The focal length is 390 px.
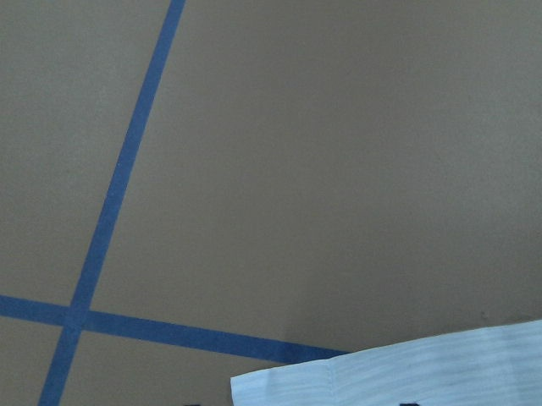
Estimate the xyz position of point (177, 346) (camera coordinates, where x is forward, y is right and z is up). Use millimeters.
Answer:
(194, -46, -70)

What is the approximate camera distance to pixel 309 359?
192mm

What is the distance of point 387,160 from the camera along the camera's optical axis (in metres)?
0.228

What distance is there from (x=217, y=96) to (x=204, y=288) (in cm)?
11.8

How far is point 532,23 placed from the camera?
0.865 ft

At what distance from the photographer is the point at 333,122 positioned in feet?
0.780

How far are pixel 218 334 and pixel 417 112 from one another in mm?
173

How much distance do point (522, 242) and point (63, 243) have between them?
24.7 cm

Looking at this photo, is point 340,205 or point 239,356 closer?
point 239,356

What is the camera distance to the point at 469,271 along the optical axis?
20.5cm

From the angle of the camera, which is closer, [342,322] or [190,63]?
[342,322]

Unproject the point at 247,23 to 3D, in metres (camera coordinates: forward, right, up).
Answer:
(0.266, -0.016, 0.123)

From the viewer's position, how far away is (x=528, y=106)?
24.0cm

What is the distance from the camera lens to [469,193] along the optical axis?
22.0cm

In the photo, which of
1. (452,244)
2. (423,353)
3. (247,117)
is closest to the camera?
(423,353)

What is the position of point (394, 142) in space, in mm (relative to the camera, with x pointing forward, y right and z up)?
(232, 72, 37)

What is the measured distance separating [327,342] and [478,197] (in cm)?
11.6

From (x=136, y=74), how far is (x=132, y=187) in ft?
0.258

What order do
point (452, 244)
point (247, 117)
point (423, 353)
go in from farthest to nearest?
1. point (247, 117)
2. point (452, 244)
3. point (423, 353)

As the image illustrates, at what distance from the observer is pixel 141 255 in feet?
0.690

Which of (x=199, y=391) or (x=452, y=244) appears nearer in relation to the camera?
(x=199, y=391)

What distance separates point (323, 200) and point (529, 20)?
7.70 inches

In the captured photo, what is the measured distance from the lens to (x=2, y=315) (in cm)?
20.0
